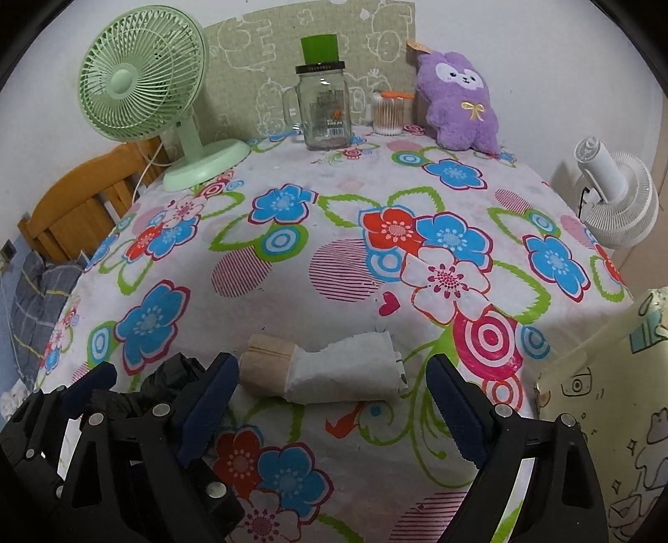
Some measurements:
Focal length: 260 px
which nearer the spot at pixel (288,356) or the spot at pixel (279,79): The spot at pixel (288,356)
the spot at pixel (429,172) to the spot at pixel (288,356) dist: 28 centimetres
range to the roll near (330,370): 12 centimetres
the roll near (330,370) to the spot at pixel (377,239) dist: 12 centimetres
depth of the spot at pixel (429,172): 28 centimetres
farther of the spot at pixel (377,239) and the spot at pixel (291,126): The spot at pixel (291,126)
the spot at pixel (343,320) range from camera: 16 centimetres
